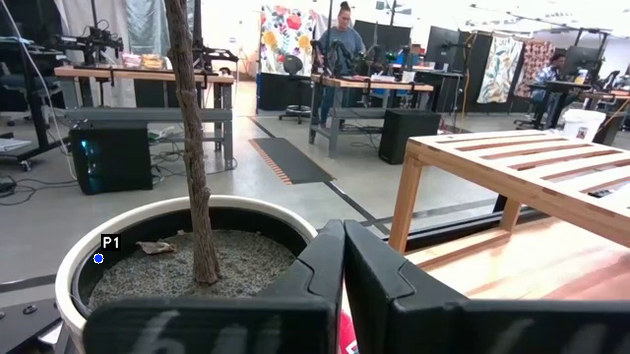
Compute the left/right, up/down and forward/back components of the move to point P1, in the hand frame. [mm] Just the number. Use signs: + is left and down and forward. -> 181, 86, 113
